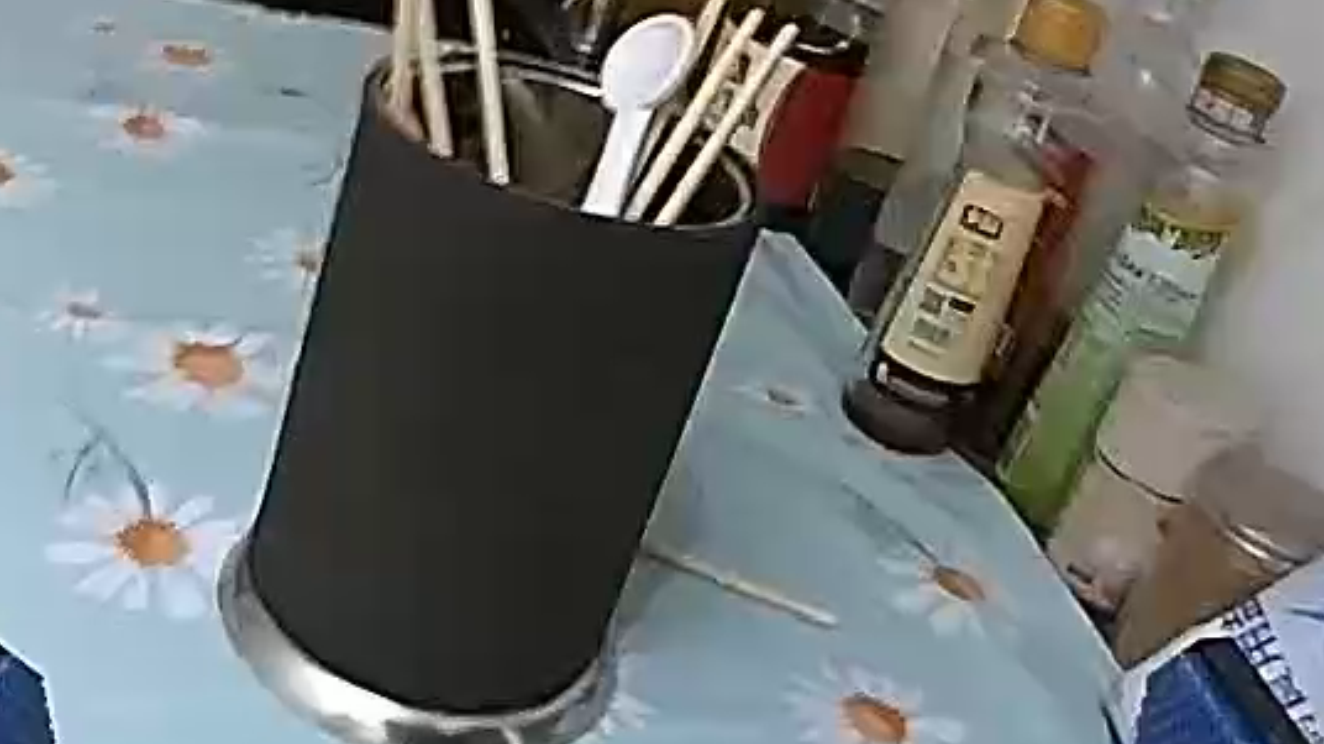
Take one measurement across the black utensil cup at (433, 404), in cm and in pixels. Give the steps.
Actual span ~ 10.0 cm
Edge pixels: (298, 360), (664, 480)
Span in pixels = sqrt((664 - 298)**2 + (480 - 360)**2) = 385 px
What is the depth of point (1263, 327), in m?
0.582
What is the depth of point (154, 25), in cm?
82.9
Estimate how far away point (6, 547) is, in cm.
42.2
